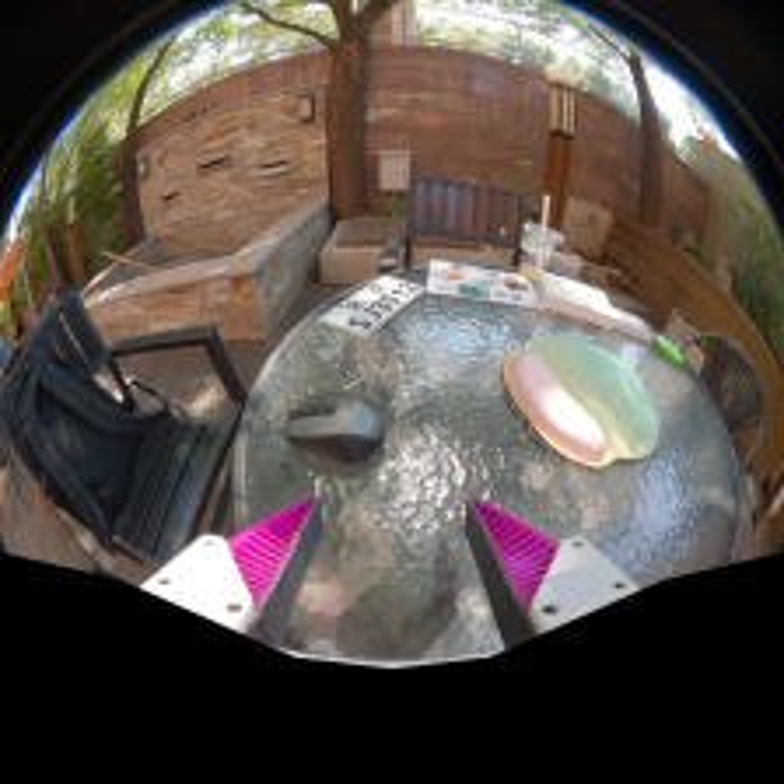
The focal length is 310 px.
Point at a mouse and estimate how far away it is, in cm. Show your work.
Position in the image: (337, 425)
Opposite edges: (326, 456), (346, 396)
Size in the image = √((346 - 326)² + (456 - 396)²) = 63 px
Actual size ≈ 5.7 cm
Depth = focal length × actual size / size in the image = 310 × 5.7 / 63 = 28.0 cm
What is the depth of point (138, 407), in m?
0.587
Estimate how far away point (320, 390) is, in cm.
32.9
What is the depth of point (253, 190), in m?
2.469
